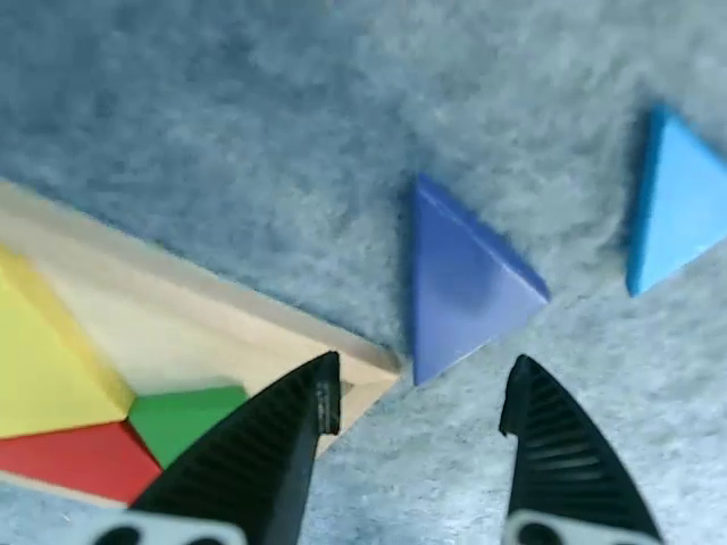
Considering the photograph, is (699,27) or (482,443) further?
(482,443)

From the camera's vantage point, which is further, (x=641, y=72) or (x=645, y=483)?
(x=645, y=483)

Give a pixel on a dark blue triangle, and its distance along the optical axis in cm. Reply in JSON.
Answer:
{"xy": [461, 278], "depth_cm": 12.4}

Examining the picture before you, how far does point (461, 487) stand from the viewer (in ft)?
0.660

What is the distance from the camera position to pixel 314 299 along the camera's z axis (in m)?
0.139

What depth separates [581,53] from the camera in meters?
0.100

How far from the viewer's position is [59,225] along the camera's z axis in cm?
11.6

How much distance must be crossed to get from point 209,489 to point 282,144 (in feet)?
0.227

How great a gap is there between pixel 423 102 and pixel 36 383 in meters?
0.130

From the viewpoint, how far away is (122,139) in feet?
0.361

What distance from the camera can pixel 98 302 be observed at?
136 mm

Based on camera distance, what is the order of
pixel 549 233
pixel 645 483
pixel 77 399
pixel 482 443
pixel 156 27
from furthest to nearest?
pixel 645 483 → pixel 482 443 → pixel 77 399 → pixel 549 233 → pixel 156 27

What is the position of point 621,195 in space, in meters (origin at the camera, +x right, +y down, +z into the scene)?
(0.057, -0.018, 0.120)

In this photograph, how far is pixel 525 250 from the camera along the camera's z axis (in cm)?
12.9

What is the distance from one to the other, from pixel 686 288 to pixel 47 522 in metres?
0.256

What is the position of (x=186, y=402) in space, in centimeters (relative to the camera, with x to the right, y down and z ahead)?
(-5.7, 3.9, 15.5)

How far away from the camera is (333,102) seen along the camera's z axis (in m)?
0.106

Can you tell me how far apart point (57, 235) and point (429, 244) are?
0.275 ft
